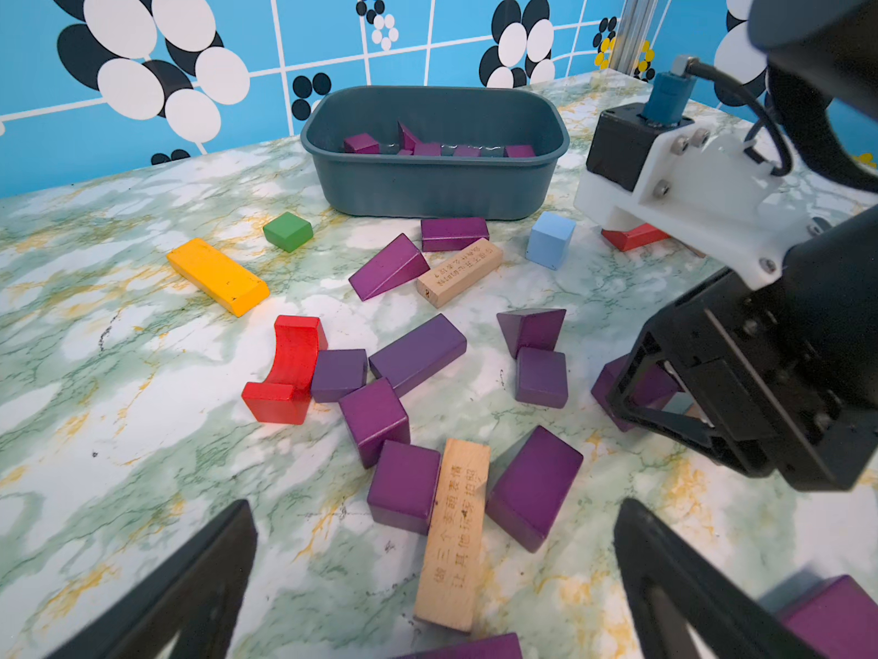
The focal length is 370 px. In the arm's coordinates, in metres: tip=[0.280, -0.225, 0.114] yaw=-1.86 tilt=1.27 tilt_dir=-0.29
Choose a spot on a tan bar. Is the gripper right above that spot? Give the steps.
Tan bar: pixel (454, 531)
Spot straight below the gripper: (425, 595)
Gap right in the picture ≈ 0.014 m
Gap up in the picture ≈ 0.023 m
Picture right, in the arm's axes = (cos(yaw), sin(yaw)) = (cos(-1.86), sin(-1.86)) = (-0.285, -0.958)
Picture up, in the arm's axes = (-sin(yaw), cos(yaw)) = (0.958, -0.285)
Move = gap right * picture right + gap up * picture up = 0.014 * (-0.285, -0.958) + 0.023 * (0.958, -0.285) = (0.018, -0.020) m
Target = tip + move = (0.280, -0.225) + (0.018, -0.020) = (0.298, -0.245) m
Length of the move = sqrt(0.018^2 + (-0.020)^2) = 0.027 m
Lined up (within 0.02 m)? 0.027 >= 0.02, so no
